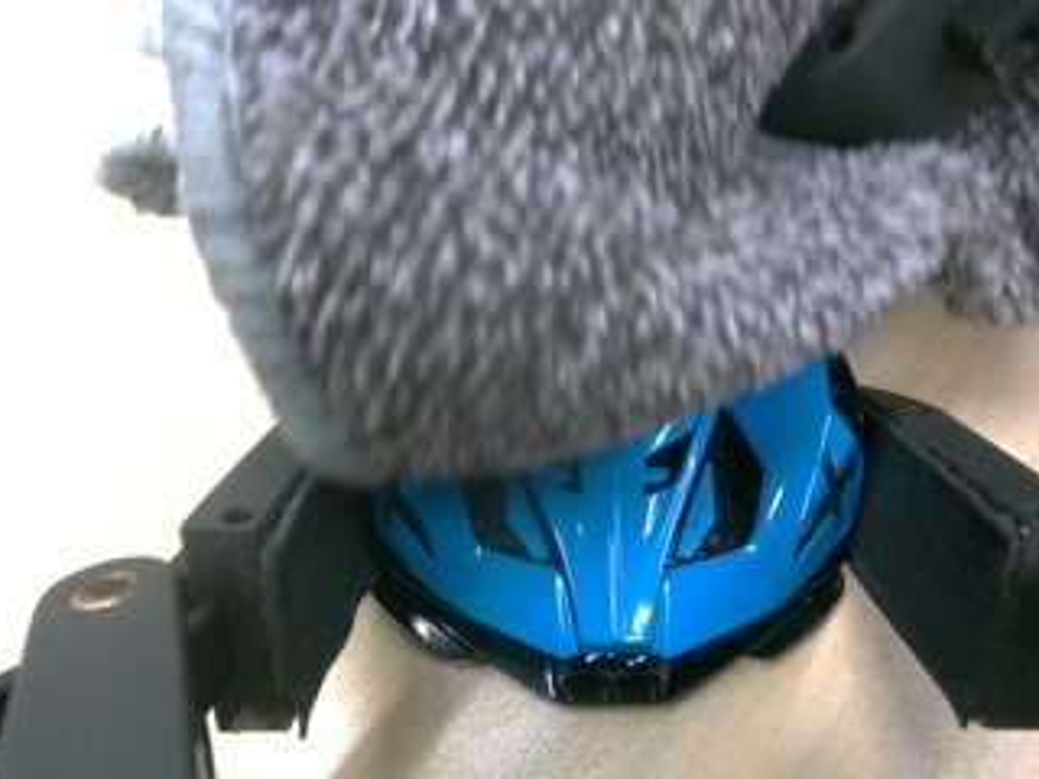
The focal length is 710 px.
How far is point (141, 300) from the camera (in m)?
0.14
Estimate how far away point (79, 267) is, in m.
0.14
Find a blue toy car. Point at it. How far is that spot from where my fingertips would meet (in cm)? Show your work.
Where the fingertips would meet: at (599, 436), depth ~ 11.4 cm
Blue toy car: at (618, 569), depth ~ 7.8 cm
Forward = object depth - fingertip depth = 7.8 - 11.4 = -3.6 cm
Right of the fingertips ~ -0.1 cm
Down from the fingertips ~ 1.2 cm
Total distance = sqrt(forward**2 + right**2 + down**2) = sqrt((-3.6)**2 + (-0.1)**2 + 1.2**2) = 3.8 cm
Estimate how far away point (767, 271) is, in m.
0.07
